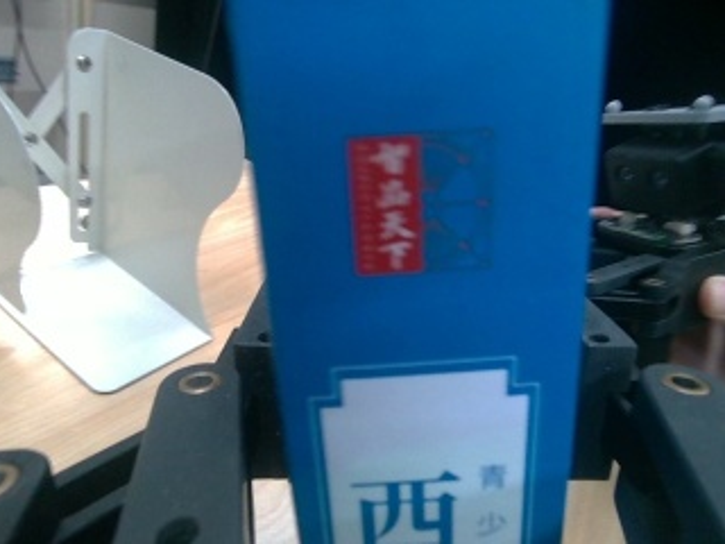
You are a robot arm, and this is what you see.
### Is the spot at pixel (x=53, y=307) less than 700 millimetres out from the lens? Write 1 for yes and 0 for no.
1

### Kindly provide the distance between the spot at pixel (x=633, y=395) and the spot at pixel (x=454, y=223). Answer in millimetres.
Roughly 41 millimetres

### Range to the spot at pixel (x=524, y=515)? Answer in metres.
Roughly 0.067 metres

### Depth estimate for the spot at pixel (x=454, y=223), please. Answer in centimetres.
Roughly 6.0 centimetres

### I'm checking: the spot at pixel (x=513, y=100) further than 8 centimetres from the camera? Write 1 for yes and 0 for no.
0

